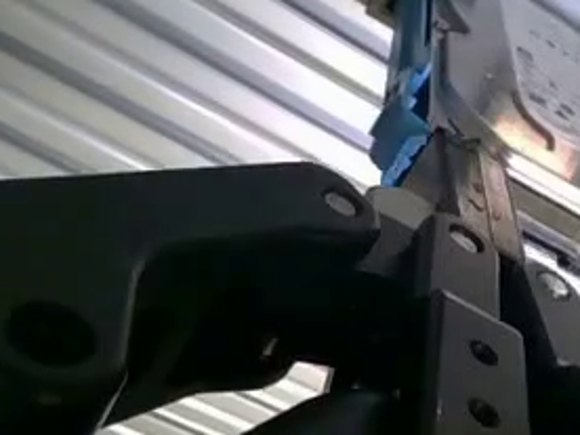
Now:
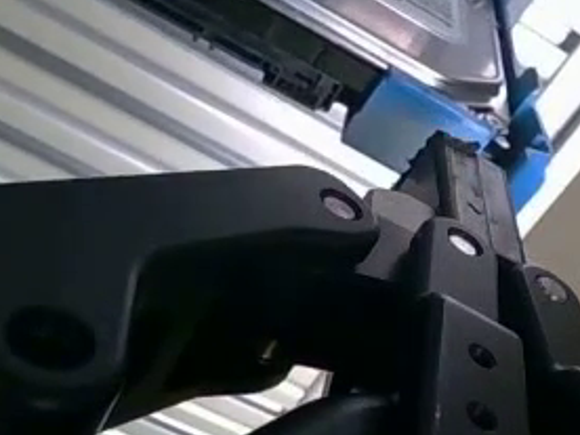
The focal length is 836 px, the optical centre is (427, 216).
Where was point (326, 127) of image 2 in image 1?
hidden
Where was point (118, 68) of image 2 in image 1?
hidden
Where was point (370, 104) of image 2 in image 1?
out of view
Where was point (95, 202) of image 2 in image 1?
on the gripper
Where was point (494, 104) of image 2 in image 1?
out of view
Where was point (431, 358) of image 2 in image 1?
on the gripper
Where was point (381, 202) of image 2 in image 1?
on the gripper
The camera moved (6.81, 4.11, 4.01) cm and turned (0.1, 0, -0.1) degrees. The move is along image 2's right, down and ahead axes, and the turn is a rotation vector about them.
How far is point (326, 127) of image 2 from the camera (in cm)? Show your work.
Match in image 1: hidden, so can't triangulate
Estimated depth ≈ 35.2 cm
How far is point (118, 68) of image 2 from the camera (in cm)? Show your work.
Match in image 1: hidden, so can't triangulate
Estimated depth ≈ 33.6 cm
